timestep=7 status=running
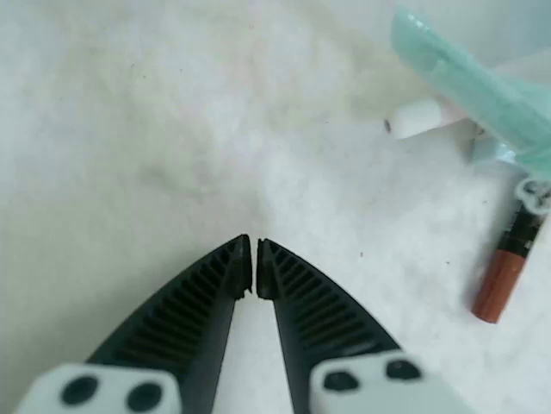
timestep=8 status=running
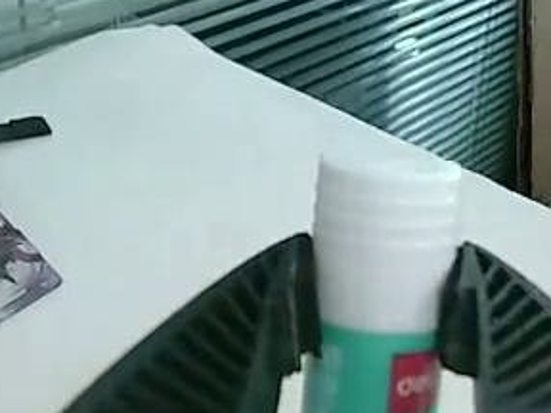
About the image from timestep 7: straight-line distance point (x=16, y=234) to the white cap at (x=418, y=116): 16.8 centimetres.
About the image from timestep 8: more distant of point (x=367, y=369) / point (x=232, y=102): Point (x=232, y=102).
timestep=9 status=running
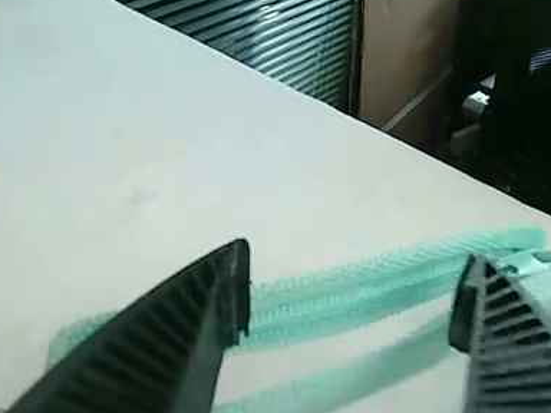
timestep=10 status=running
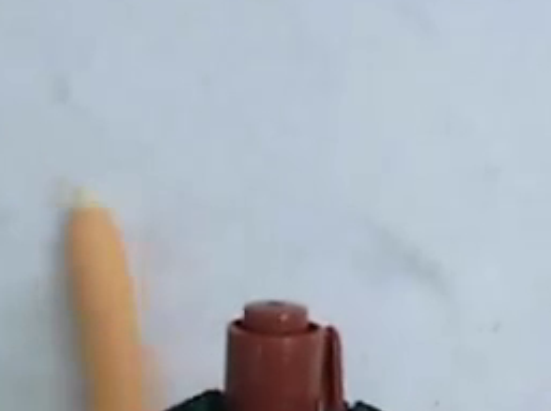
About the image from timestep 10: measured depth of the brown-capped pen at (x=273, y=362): 12.6 centimetres.
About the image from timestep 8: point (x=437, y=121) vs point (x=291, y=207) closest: Point (x=291, y=207).
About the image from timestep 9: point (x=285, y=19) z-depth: 120.4 centimetres.
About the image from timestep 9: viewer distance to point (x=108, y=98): 53.1 centimetres.
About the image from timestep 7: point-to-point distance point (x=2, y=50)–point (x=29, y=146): 4.3 centimetres.
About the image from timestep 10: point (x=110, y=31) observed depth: 23.0 centimetres.
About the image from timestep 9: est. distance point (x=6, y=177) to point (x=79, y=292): 11.9 centimetres.
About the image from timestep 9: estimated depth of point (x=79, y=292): 38.6 centimetres.
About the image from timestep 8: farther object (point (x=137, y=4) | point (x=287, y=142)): Point (x=137, y=4).
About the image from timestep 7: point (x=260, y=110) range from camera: 16.7 centimetres.
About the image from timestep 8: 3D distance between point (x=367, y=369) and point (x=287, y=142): 53.6 centimetres.
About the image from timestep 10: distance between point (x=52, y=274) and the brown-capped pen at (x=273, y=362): 9.0 centimetres.
